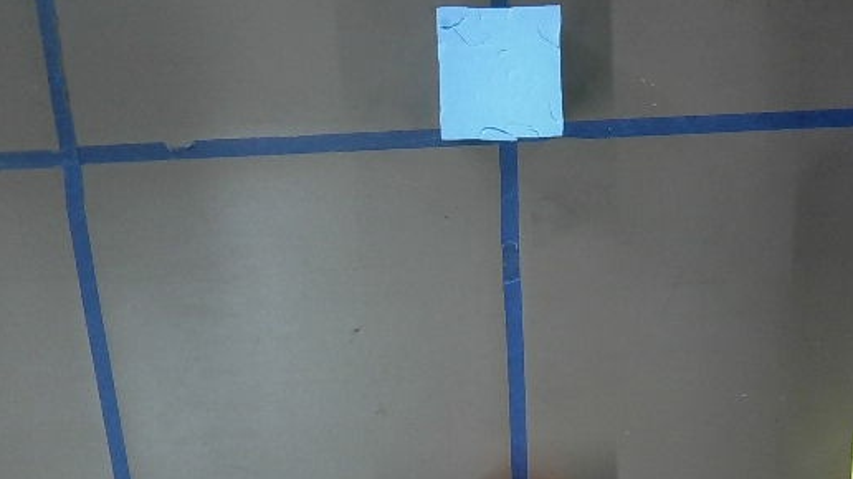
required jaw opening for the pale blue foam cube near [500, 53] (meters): 0.056
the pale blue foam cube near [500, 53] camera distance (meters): 0.360
